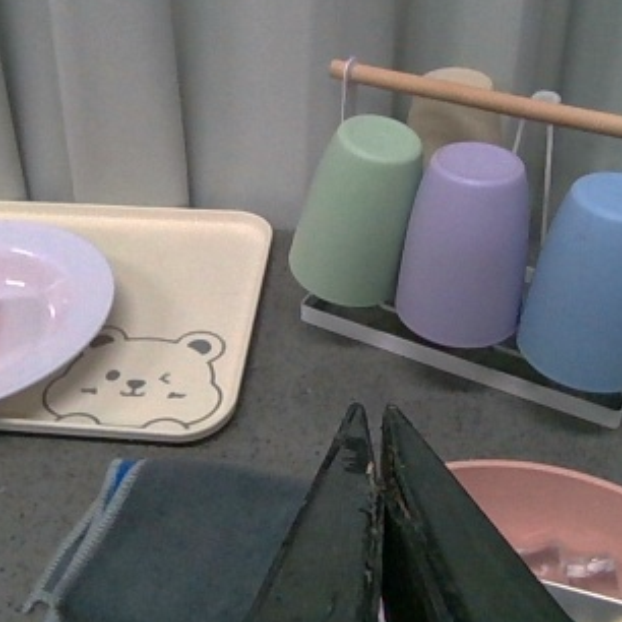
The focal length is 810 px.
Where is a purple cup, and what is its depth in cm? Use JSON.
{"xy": [468, 232], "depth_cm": 45.1}
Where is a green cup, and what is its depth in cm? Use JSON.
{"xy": [346, 253], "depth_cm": 50.4}
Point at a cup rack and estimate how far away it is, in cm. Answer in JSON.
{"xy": [494, 366], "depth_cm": 52.5}
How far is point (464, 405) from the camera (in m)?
0.52
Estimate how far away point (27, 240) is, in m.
0.64
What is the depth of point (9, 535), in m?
0.43
